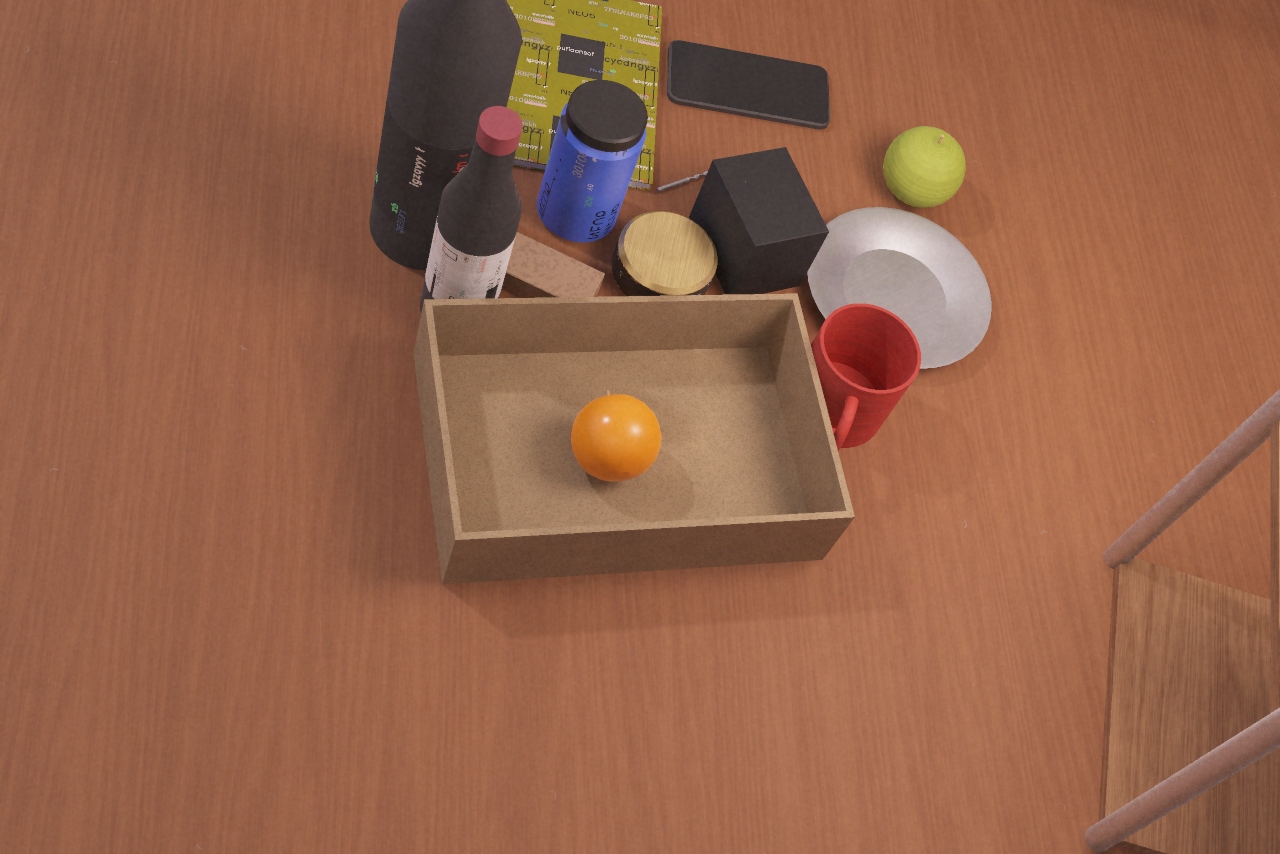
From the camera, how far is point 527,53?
146.0cm

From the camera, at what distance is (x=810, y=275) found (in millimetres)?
1400

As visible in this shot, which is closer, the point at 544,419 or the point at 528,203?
the point at 544,419

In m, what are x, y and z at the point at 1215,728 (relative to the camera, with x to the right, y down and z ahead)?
(0.448, 0.235, 1.274)

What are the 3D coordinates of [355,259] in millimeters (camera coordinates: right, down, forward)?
(-230, -135, 1322)

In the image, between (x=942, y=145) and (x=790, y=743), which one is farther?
(x=942, y=145)

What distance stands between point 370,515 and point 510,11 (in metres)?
0.38

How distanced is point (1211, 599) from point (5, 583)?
36.44 inches

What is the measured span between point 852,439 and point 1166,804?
0.38 meters

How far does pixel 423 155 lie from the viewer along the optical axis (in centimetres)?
121.0

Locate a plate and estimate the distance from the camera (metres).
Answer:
(905, 279), 1.438 metres

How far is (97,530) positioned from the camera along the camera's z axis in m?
1.16

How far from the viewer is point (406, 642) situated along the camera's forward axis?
1.17 m

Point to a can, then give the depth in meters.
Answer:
(663,256), 1.350 meters

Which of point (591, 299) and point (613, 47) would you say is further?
point (613, 47)

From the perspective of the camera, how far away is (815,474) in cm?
127.5

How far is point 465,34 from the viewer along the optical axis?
3.675 feet

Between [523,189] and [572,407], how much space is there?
21.7 cm

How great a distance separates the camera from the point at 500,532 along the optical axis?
114.6 cm
